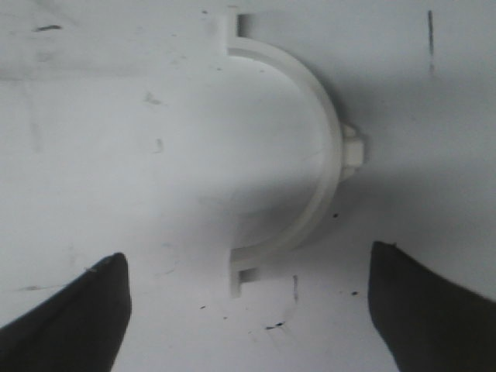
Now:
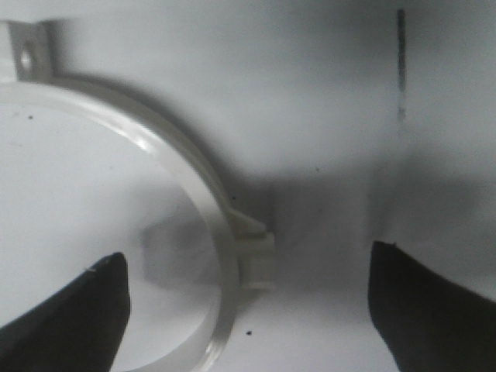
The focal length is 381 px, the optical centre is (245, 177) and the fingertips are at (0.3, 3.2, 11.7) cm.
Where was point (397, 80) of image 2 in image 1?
[429, 49]
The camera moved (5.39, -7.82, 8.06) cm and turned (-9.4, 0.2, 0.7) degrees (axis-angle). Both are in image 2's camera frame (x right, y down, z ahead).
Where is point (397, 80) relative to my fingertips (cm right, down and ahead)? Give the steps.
Same point in image 1: (429, 49)
Lens distortion: small
With the camera's turn undone = (429, 49) rotated by (9.4, -0.2, -0.7) degrees = (439, -28)
Shift in y = -28 - 80 = -108 px
Pixels from centre = -28 - 177 = -205 px
Depth = (focal length · move down - pixels from centre · move ahead) / shift = (381 · (-7.82) - (-205) · 8.06) / (-108) = (-2979.42 - (-1652.3)) / (-108) = -1327.12 / (-108) = 12.3 cm
Right of the camera = (x - centre x) · depth / focal length = (397 - 245) · 12.3 / 381 = 4.9 cm
Down from the camera = (y - centre y) · depth / focal length = (80 - 177) · 12.3 / 381 = -3.1 cm
From the fingertips = (right, down, depth) - fingertips = (4.9, -3.1, 12.3) - (0.3, 3.2, 11.7) = (4.6, -6.3, 0.6) cm
Between the fingers? no
